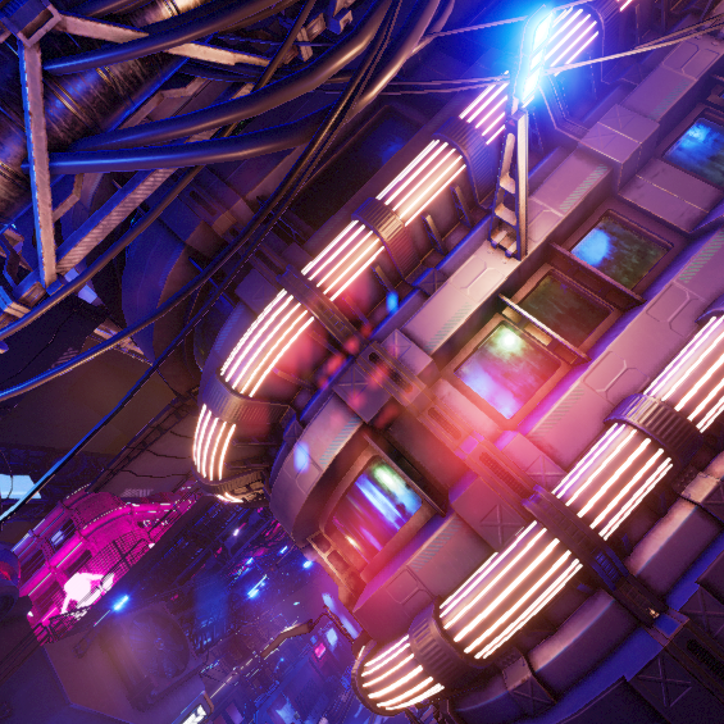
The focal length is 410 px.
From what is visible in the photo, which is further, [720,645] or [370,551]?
[370,551]

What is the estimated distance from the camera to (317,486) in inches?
249

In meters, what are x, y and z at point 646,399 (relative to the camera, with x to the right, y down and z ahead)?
(3.33, 0.44, 4.88)

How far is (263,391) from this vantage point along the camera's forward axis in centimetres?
660

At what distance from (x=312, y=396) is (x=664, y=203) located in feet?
20.9

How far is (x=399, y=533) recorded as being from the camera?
20.4ft

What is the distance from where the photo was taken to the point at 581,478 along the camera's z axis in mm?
4817

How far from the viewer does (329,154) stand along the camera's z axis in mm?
8330

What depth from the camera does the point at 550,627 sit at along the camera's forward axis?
5.18 metres

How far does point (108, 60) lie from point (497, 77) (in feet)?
12.6

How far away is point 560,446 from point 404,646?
3.32 metres

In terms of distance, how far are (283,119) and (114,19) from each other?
14.1 ft

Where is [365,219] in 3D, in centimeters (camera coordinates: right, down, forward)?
(5, -216, 628)

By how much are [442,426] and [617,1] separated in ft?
24.0

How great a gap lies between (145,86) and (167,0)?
869 mm

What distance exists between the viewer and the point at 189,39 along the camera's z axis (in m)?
3.78

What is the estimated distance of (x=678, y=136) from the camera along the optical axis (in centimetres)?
706

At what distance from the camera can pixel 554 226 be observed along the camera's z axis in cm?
636

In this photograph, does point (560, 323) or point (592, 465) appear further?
point (560, 323)

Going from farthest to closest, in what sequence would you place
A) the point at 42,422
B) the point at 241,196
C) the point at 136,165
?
1. the point at 42,422
2. the point at 241,196
3. the point at 136,165

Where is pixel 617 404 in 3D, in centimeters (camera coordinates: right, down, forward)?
(334, 56, 544)

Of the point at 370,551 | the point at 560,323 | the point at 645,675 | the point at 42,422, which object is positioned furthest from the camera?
the point at 42,422

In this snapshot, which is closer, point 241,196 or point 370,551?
point 370,551
